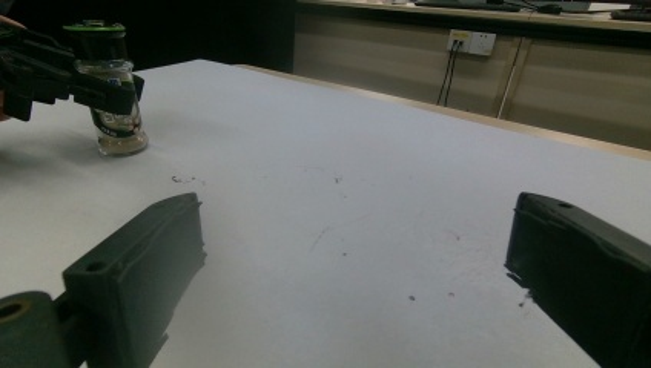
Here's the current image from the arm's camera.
the grinder at (123, 144) to the surface at (372, 321) straight line (m) ... 0.260
camera range to the surface at (257, 161) (m) ... 0.299
est. distance the surface at (324, 54) to the surface at (275, 65) (m) ... 0.392
closest between the surface at (208, 313) and the grinder at (123, 144) ... surface at (208, 313)
